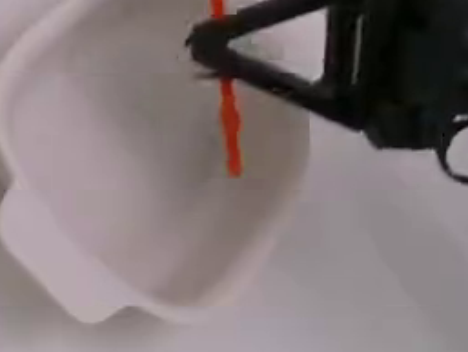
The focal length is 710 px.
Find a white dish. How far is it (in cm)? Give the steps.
Location: (124, 212)
Edge pixels: (35, 24), (238, 289)
Size in pixels = √((238 − 35)² + (289 − 24)²) = 334 px
Physical size ≈ 14.6 cm
Depth = focal length × physical size / size in pixels = 710 × 14.6 / 334 = 31.0 cm
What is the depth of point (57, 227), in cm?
26.7
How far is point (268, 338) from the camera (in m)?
0.37
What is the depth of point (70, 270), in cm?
26.3
